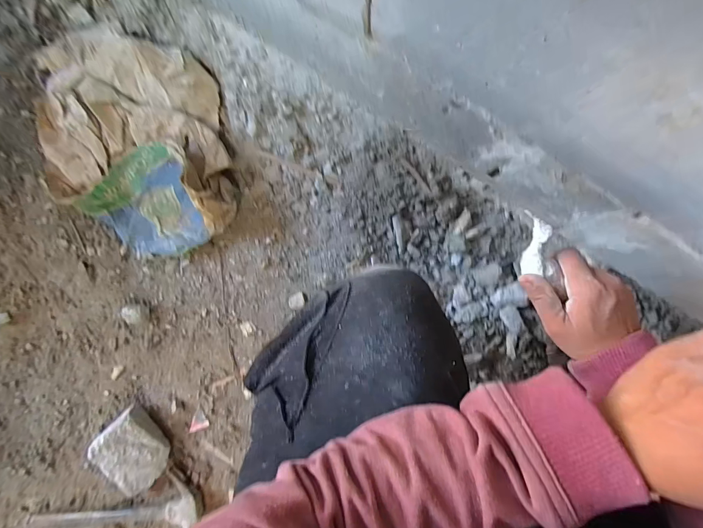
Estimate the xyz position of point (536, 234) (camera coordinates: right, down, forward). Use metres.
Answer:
(0.170, -0.027, 0.320)

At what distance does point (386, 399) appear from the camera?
0.941 feet

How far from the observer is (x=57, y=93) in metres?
0.521

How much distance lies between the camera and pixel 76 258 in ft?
1.861

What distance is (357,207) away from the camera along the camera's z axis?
1.769ft

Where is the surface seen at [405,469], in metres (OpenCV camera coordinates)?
(0.034, 0.131, 0.223)

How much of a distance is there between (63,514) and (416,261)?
70.6 cm

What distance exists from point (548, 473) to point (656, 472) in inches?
2.19

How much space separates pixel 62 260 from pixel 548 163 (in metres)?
0.716

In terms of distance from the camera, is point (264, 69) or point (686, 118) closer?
point (686, 118)

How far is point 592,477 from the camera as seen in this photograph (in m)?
0.200

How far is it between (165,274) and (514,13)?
57.0 cm

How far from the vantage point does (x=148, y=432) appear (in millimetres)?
551

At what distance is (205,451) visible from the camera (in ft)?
1.892

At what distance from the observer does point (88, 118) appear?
0.526 metres

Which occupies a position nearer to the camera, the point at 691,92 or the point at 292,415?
the point at 691,92

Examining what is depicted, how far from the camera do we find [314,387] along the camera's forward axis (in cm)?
29.9

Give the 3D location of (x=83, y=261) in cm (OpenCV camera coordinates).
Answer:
(-43.5, -0.3, 56.5)

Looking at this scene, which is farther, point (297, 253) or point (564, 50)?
point (297, 253)

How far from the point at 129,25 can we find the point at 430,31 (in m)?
0.531

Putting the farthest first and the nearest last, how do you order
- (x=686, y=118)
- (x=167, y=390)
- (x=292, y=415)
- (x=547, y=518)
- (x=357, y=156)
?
(x=167, y=390) → (x=357, y=156) → (x=292, y=415) → (x=686, y=118) → (x=547, y=518)

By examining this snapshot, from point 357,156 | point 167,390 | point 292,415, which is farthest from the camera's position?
point 167,390

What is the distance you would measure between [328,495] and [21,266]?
66.0cm
